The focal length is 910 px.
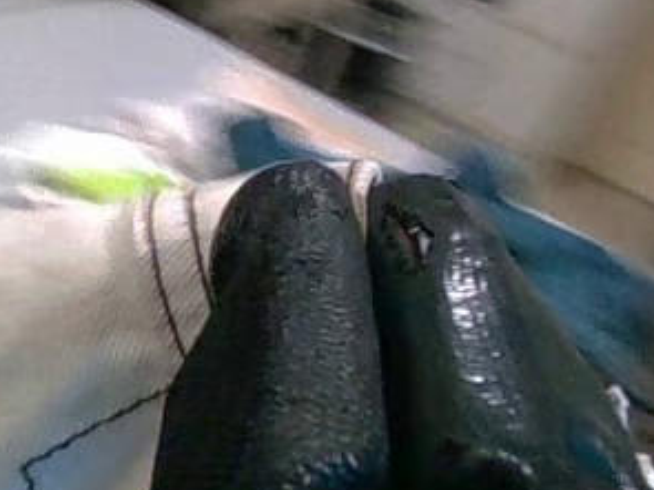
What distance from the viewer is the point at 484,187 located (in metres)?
0.721

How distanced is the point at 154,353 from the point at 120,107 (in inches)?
27.89

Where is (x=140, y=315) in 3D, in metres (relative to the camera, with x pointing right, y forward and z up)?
(-0.022, 0.104, -0.008)

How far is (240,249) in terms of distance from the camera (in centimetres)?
8.0

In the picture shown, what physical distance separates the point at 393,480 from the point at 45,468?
62mm

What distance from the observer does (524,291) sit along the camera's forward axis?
7.5 centimetres

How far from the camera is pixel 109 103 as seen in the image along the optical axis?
2.662 ft

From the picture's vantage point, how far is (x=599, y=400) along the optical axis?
0.217 ft

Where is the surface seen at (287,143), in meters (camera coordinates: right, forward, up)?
(-0.031, 0.671, 0.078)

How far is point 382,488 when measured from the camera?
6.3 cm

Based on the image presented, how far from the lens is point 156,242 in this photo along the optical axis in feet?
0.340

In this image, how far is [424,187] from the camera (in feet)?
0.298

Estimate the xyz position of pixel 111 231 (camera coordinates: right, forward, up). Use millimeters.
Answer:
(-26, 109, 2)

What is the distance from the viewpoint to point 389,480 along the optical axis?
6.5cm
